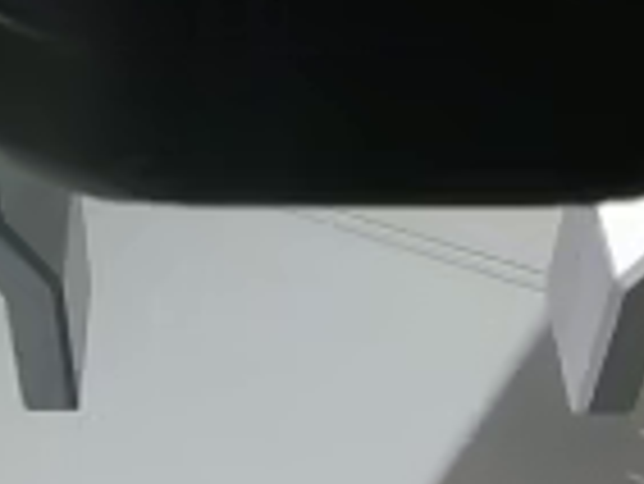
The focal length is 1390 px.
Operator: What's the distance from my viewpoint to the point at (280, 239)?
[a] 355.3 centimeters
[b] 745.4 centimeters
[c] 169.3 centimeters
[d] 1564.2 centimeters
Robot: c
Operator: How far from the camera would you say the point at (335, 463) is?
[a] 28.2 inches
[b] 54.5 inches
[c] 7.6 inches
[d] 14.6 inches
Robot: b
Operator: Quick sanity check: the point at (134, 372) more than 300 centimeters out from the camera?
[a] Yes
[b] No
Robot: b
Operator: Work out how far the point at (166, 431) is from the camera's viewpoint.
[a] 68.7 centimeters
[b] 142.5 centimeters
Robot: b
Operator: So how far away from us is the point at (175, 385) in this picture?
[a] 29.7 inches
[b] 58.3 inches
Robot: b
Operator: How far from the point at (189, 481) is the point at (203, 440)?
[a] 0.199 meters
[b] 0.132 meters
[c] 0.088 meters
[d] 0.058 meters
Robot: d
